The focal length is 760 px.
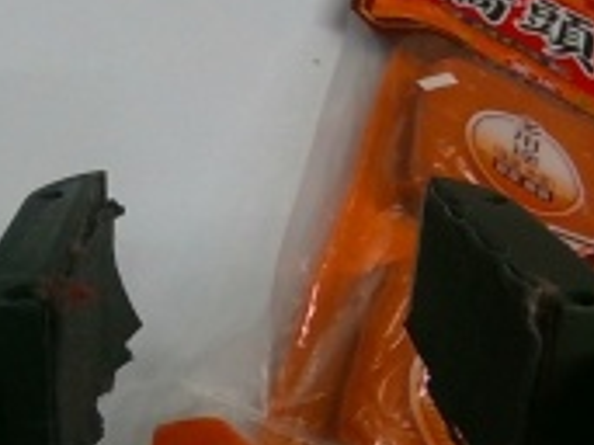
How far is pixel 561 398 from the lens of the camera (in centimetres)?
7.8

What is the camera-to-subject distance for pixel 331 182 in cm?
20.5

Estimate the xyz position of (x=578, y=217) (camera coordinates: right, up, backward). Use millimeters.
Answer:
(72, 1, -207)

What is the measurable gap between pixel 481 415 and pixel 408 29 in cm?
17.8

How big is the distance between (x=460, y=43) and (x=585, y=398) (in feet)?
0.589

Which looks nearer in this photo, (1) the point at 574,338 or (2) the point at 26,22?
(1) the point at 574,338

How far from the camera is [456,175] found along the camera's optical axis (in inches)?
7.87

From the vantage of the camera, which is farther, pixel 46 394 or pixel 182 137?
pixel 182 137

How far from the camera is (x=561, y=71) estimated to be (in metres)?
0.263

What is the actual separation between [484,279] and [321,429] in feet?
0.254

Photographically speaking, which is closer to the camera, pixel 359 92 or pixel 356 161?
pixel 356 161

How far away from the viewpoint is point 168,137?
0.625 ft

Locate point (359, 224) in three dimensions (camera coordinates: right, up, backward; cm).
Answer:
(1.5, 0.0, -19.3)

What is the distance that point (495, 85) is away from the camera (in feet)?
0.745

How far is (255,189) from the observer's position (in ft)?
0.632

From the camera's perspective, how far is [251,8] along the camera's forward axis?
0.234 metres

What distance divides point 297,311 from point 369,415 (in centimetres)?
3.1

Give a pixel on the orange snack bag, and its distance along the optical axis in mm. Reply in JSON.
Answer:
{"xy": [526, 161], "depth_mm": 213}
